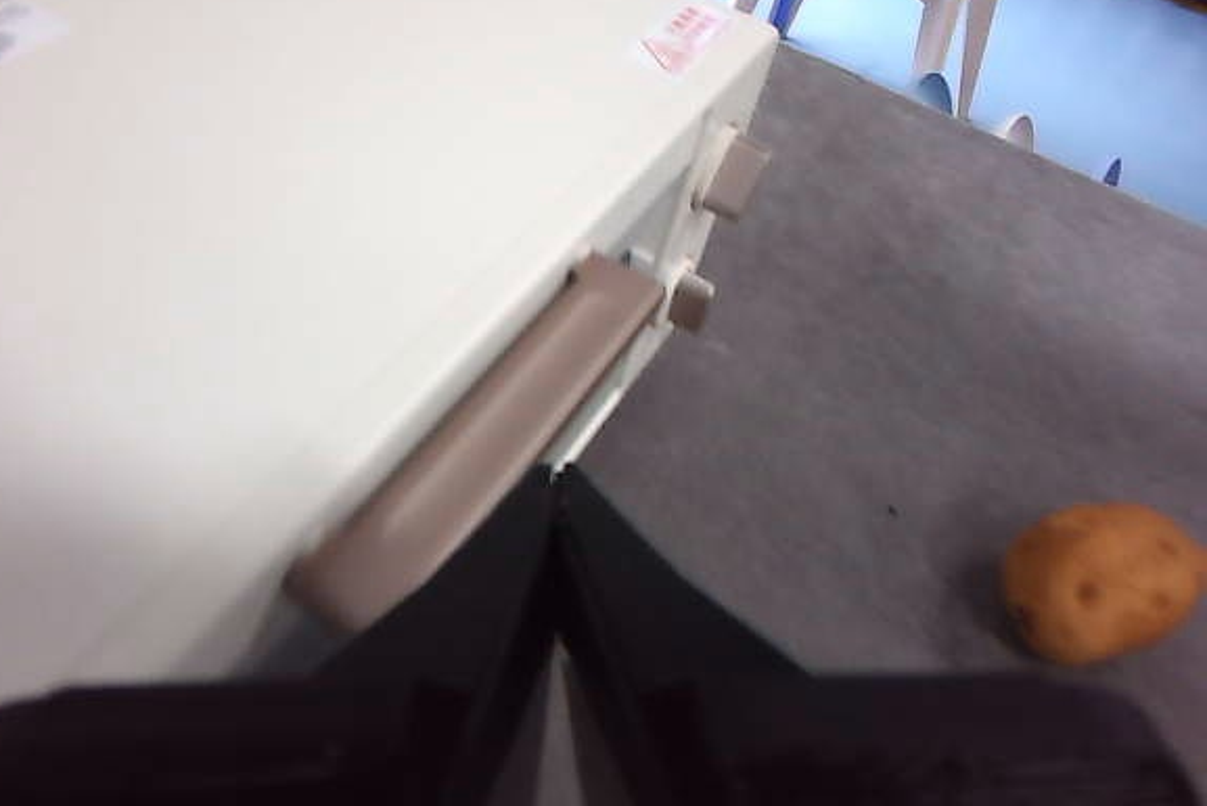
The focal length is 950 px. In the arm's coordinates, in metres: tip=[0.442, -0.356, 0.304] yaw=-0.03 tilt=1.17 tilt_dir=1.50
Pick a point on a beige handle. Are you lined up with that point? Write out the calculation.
Beige handle: pixel (484, 453)
Spot straight below the gripper: (516, 762)
Error right in the image ≈ -0.009 m
Error up in the image ≈ 0.076 m
Image right, in the arm's axes = (cos(yaw), sin(yaw)) = (cos(-0.03), sin(-0.03)) = (1.000, -0.030)
Image up, in the arm's axes = (-sin(yaw), cos(yaw)) = (0.030, 1.000)
Move = error right × image right + error up × image up = -0.009 × (1.000, -0.030) + 0.076 × (0.030, 1.000) = (-0.007, 0.076) m
New position = tip + move = (0.442, -0.356) + (-0.007, 0.076) = (0.435, -0.280) m
Distance to move = √((-0.007)² + 0.076²) = 0.076 m
Lined up (within 0.02 m)? 0.076 ≥ 0.02, so no
